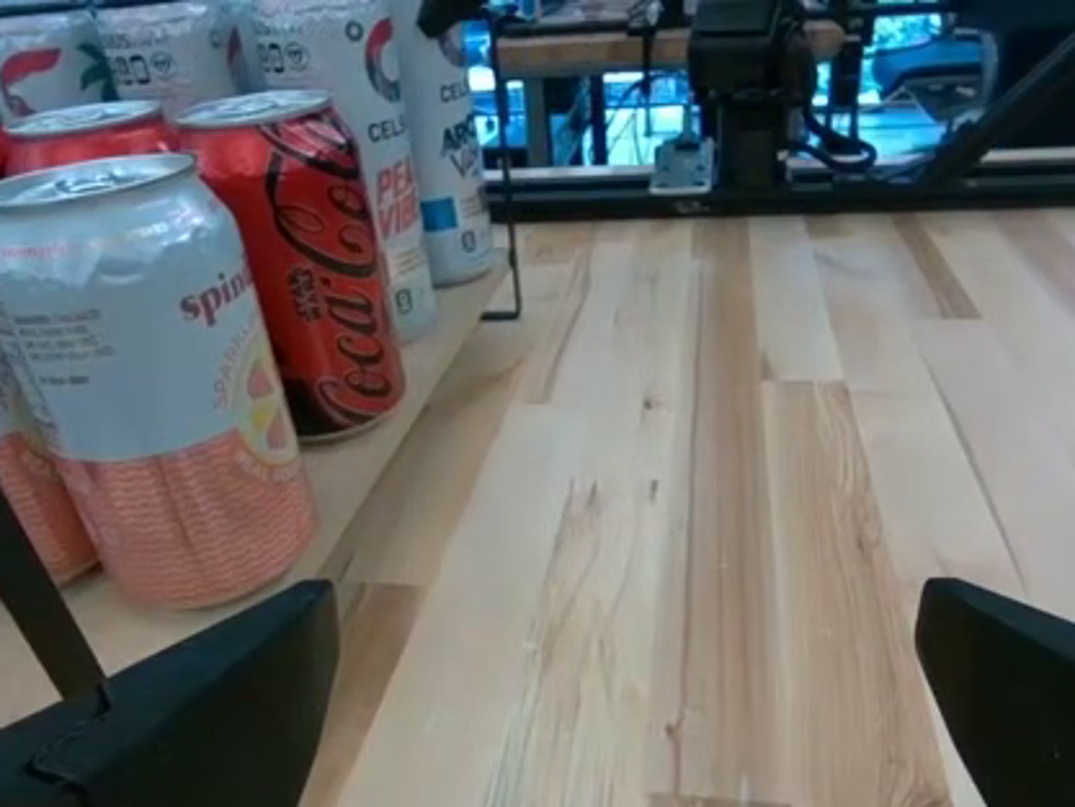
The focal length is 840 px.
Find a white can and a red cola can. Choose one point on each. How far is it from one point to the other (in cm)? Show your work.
White can: pixel (174, 42), depth: about 35.3 cm
Red cola can: pixel (94, 130), depth: about 28.0 cm
Gap in the image plane: about 6.8 cm
Depth gap = 35.3 - 28.0 = 7.3 cm
Total distance = sqrt(gap in the image plane^2 + depth gap^2) = sqrt(6.8^2 + 7.3^2) = 10.0 cm
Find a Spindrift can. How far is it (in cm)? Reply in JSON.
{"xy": [112, 272], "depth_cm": 20.5}
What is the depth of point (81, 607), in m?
0.27
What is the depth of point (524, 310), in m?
0.57
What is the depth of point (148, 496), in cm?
23.9
